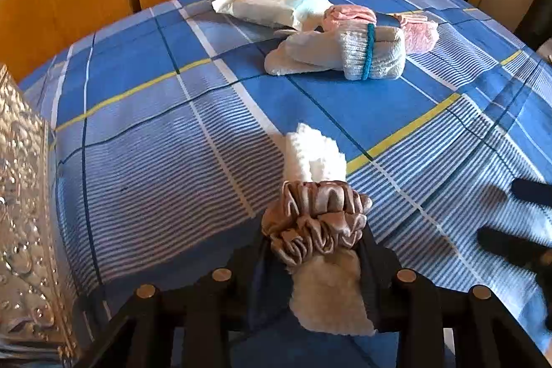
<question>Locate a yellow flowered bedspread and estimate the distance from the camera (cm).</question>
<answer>Not in this picture</answer>
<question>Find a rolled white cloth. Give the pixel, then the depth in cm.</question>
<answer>(314,160), 13 cm</answer>
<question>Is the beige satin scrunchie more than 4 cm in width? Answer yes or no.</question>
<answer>No</answer>
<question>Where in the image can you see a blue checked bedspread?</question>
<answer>(168,181)</answer>
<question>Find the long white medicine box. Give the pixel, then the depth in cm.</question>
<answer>Not visible</answer>
